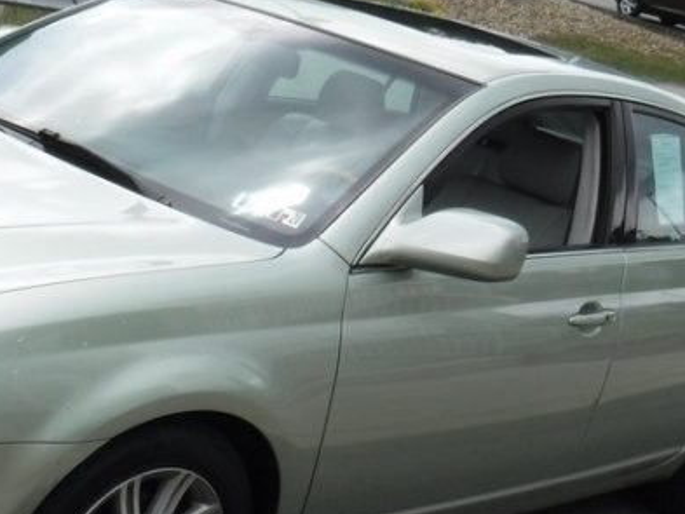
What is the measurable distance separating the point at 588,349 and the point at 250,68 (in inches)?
53.3

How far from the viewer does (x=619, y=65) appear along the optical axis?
30417 millimetres

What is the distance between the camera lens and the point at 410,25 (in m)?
5.18

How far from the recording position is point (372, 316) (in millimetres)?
4060

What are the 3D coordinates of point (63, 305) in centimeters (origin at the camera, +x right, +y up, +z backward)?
(-62, -11, -339)

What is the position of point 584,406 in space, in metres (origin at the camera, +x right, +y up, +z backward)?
(0.76, -0.47, -4.93)

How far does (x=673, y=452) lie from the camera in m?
5.71

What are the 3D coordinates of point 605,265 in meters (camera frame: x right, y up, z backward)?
(0.82, -0.03, -4.93)

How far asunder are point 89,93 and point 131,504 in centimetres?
154

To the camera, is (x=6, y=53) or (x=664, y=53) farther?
(x=664, y=53)

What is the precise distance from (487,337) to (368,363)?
0.50 m

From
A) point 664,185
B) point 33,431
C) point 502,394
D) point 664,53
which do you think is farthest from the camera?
point 664,53

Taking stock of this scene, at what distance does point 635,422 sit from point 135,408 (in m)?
2.37

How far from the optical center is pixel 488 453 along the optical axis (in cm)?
462

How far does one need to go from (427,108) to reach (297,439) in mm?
1138

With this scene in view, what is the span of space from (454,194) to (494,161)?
0.85 feet

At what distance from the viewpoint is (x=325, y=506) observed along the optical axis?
4.14 meters

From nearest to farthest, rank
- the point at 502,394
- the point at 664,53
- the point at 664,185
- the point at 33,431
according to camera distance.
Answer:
1. the point at 33,431
2. the point at 502,394
3. the point at 664,185
4. the point at 664,53

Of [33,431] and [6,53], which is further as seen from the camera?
[6,53]

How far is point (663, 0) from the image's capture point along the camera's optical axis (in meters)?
38.6

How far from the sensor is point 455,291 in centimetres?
431

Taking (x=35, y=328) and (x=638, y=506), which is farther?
(x=638, y=506)

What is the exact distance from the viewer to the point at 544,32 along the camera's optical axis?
111ft
